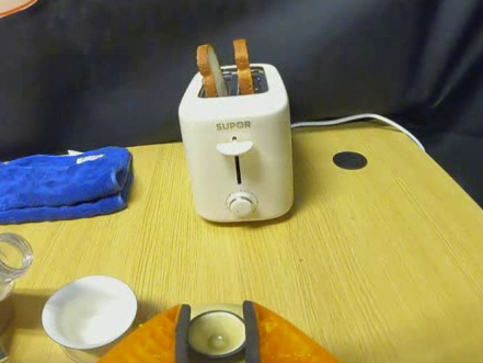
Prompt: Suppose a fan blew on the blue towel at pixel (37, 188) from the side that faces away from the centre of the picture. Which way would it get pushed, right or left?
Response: right

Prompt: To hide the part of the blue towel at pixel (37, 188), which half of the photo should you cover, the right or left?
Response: left

